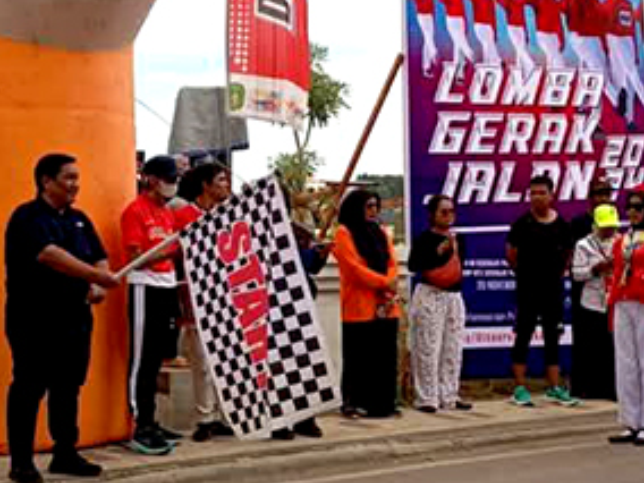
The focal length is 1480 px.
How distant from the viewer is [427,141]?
40.9 ft

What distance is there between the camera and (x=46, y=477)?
8.26m

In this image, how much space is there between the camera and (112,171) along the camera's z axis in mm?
9289

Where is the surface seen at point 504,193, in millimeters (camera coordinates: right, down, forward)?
(1614, -422, 13020)

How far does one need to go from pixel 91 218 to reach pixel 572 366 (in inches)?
208

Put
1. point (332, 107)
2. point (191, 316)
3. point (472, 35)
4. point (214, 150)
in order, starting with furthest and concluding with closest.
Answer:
1. point (332, 107)
2. point (214, 150)
3. point (472, 35)
4. point (191, 316)

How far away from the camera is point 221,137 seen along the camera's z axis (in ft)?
46.8

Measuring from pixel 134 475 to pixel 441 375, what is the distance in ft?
12.5

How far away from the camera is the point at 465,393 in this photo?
506 inches

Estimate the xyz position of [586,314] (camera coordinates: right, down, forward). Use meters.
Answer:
(2.23, 0.61, 12.45)

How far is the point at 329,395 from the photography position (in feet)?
23.7

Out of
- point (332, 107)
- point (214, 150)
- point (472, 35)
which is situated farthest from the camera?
point (332, 107)

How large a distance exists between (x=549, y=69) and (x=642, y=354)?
3.96m

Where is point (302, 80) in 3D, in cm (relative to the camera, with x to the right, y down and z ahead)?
(-15, -124, 1134)

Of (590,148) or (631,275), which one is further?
(590,148)

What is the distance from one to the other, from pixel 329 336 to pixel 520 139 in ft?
8.93

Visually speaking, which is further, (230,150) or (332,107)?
(332,107)

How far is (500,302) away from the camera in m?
12.9

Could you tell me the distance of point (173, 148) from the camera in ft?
50.0

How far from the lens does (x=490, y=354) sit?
506 inches

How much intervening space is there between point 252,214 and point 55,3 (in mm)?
2010

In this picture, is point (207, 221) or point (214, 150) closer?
point (207, 221)

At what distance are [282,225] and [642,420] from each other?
3909 mm
